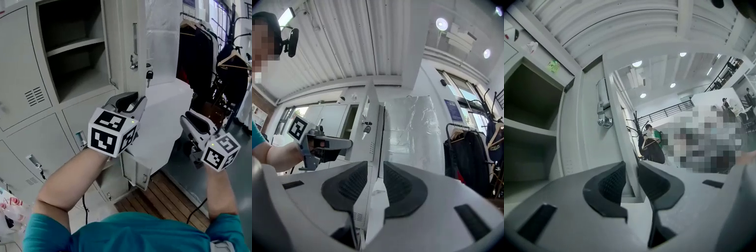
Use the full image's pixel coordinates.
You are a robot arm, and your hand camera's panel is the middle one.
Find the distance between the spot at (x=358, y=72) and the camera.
around 1.31 m

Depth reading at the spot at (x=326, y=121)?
around 0.56 m

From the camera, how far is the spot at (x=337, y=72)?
around 1.27 m

